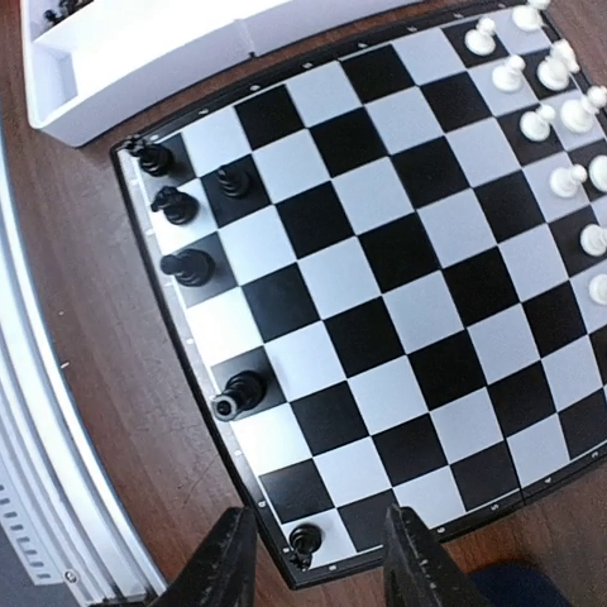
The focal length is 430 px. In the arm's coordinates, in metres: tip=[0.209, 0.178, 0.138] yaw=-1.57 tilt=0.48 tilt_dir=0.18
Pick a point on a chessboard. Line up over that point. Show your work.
Chessboard: at (388, 319)
Where the gripper would land: (339, 423)
Error right in the image ~ 0.024 m
Error up in the image ~ 0.051 m
Image right, in the arm's axes = (cos(yaw), sin(yaw)) = (cos(-1.57), sin(-1.57)) = (0.001, -1.000)
Image up, in the arm's axes = (-sin(yaw), cos(yaw)) = (1.000, 0.001)
Move = error right * image right + error up * image up = 0.024 * (0.001, -1.000) + 0.051 * (1.000, 0.001) = (0.051, -0.024) m
New position = tip + move = (0.209, 0.178) + (0.051, -0.024) = (0.260, 0.154) m
Distance to move = sqrt(0.051**2 + (-0.024)**2) = 0.056 m
Lined up already (within 0.02 m)? 0.056 >= 0.02, so no
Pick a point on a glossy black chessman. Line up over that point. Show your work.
Glossy black chessman: at (192, 266)
Where the gripper would land: (339, 423)
Error right in the image ~ -0.070 m
Error up in the image ~ 0.078 m
Image right, in the arm's axes = (cos(yaw), sin(yaw)) = (cos(-1.57), sin(-1.57)) = (0.001, -1.000)
Image up, in the arm's axes = (-sin(yaw), cos(yaw)) = (1.000, 0.001)
Move = error right * image right + error up * image up = -0.070 * (0.001, -1.000) + 0.078 * (1.000, 0.001) = (0.078, 0.070) m
New position = tip + move = (0.209, 0.178) + (0.078, 0.070) = (0.287, 0.248) m
Distance to move = sqrt(0.078**2 + 0.070**2) = 0.105 m
Lined up already (within 0.02 m)? 0.105 >= 0.02, so no
